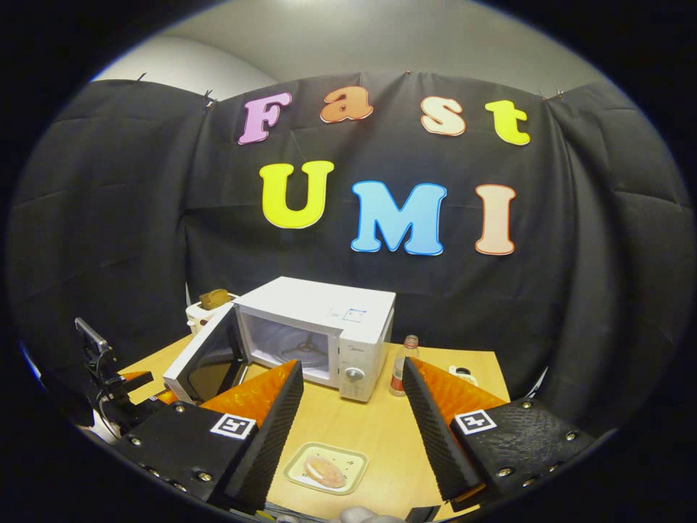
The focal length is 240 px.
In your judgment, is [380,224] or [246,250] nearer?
[380,224]

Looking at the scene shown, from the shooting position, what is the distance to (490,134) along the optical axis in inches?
27.26

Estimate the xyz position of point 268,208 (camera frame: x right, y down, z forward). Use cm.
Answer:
(-34.6, -25.9, 94.4)

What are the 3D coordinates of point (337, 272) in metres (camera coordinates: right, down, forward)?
(-0.046, 0.049, 0.945)

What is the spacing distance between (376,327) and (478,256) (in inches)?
22.20

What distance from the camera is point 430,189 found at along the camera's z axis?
2.636 ft

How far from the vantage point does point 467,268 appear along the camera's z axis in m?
0.809

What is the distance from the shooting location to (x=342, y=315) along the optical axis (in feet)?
1.768

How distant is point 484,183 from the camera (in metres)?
0.743

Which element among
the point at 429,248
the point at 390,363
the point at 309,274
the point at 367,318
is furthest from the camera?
the point at 309,274

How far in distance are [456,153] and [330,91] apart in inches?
25.54

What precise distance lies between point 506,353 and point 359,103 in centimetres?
138.5

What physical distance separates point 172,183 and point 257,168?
534mm

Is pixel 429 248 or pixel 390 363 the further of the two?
pixel 429 248

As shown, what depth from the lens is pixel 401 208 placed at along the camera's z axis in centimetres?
84.3

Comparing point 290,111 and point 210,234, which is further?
point 210,234

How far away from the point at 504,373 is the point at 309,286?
3.218 ft

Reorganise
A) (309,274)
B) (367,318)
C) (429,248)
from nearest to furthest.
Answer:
(367,318) → (429,248) → (309,274)

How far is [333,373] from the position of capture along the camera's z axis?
530 millimetres

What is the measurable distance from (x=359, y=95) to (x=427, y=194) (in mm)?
593

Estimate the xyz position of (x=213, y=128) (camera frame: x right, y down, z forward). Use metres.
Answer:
(-0.758, -0.850, 0.941)

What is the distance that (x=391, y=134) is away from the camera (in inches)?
31.08

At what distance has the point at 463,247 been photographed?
0.805 metres
